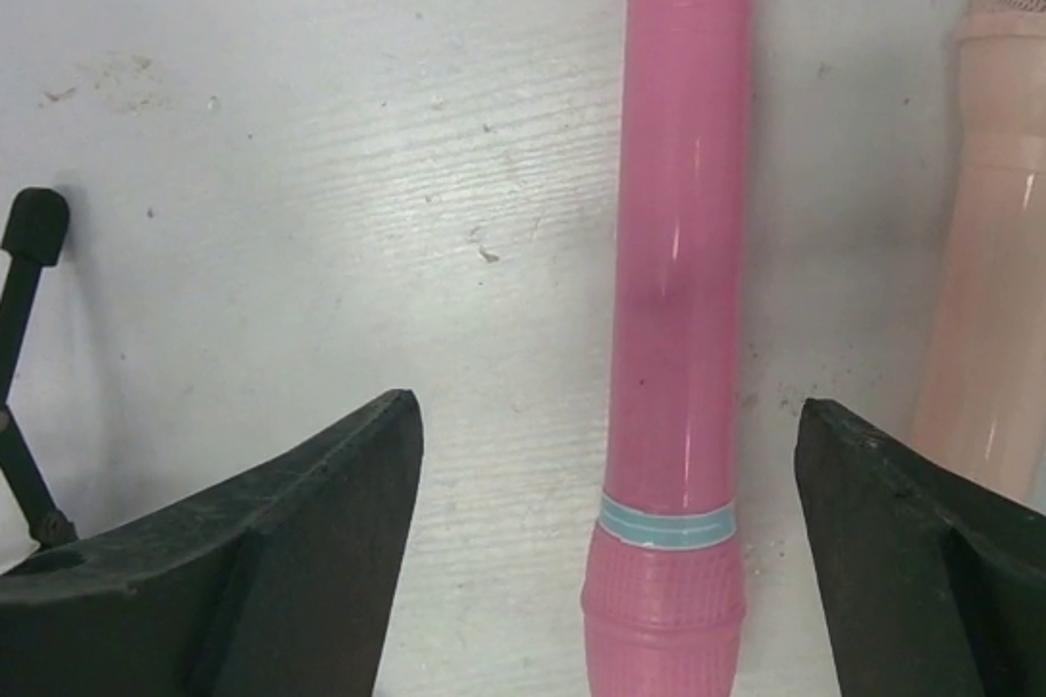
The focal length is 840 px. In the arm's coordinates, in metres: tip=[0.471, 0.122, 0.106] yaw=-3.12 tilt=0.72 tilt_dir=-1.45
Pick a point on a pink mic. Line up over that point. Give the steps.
Pink mic: at (675, 328)
Going straight down, the gripper lands at: (633, 337)
Offset right in the image ≈ 0.010 m
Offset up in the image ≈ 0.004 m
Image right, in the arm's axes = (cos(yaw), sin(yaw)) = (cos(-3.12), sin(-3.12)) = (-1.000, -0.022)
Image up, in the arm's axes = (-sin(yaw), cos(yaw)) = (0.022, -1.000)
Move = offset right * image right + offset up * image up = 0.010 * (-1.000, -0.022) + 0.004 * (0.022, -1.000) = (-0.010, -0.004) m
Target = tip + move = (0.471, 0.122) + (-0.010, -0.004) = (0.461, 0.118) m
Length of the move = sqrt((-0.010)^2 + (-0.004)^2) = 0.011 m
Lined up already (within 0.02 m)? 0.011 < 0.02, so yes
